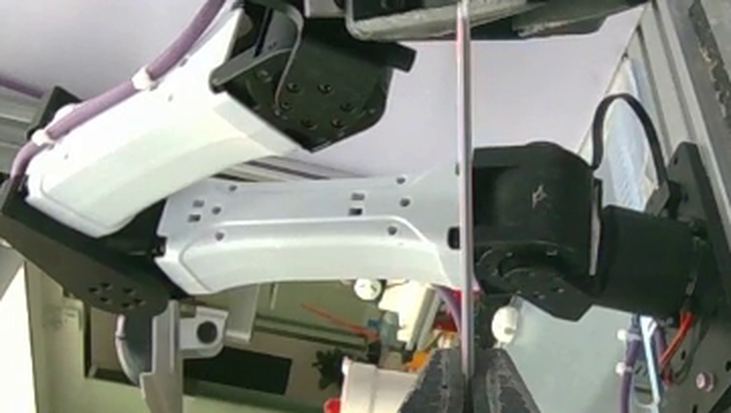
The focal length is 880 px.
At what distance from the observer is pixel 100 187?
492 millimetres

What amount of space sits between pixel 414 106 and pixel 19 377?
13.321ft

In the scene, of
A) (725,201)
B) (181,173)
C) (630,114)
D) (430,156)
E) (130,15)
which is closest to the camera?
(181,173)

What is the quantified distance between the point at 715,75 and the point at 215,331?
637mm

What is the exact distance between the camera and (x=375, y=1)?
0.737ft

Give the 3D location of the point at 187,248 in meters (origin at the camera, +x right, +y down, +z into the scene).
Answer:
(-0.103, 0.025, 0.533)

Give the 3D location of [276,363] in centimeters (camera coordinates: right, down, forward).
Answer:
(-46.1, 84.4, 473.5)

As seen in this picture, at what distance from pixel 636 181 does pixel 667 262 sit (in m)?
0.183

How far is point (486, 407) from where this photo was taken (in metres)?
0.109

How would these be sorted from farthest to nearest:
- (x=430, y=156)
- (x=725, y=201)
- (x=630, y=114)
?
(x=430, y=156), (x=630, y=114), (x=725, y=201)

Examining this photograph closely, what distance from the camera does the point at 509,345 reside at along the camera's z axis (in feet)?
3.117

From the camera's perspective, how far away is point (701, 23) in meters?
0.620

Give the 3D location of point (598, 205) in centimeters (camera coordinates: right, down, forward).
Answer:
(13.8, -0.1, 50.4)

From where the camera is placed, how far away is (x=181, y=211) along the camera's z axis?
0.546m

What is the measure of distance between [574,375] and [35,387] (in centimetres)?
431.6

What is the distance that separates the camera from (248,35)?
1.281 ft

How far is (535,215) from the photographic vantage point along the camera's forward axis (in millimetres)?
471

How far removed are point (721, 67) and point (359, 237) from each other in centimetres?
27.2

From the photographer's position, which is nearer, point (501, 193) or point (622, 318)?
point (501, 193)

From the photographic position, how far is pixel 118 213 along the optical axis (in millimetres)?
511

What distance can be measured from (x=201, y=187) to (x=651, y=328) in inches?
11.99

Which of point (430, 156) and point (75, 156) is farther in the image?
point (430, 156)

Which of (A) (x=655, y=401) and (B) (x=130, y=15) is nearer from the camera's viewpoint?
(A) (x=655, y=401)
